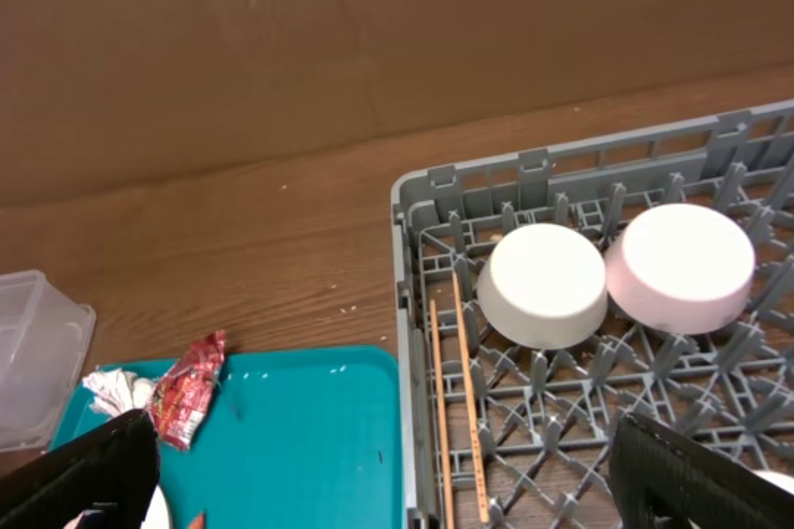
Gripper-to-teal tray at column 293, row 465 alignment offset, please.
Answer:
Translate 90 mm to the left and 306 mm down.
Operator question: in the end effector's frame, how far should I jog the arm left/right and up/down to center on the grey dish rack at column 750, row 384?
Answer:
To center the grey dish rack at column 750, row 384 on the tool axis, the gripper moves 307 mm to the right and 186 mm down.
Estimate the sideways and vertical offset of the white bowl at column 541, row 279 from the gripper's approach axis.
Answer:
To line the gripper up with the white bowl at column 541, row 279 in its own frame, it should move 135 mm to the right and 112 mm down.
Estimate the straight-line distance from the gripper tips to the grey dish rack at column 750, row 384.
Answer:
436 mm in a straight line.
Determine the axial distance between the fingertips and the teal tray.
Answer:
Roughly 272 mm.
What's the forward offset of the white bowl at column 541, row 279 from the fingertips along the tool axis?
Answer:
295 mm from the fingertips.
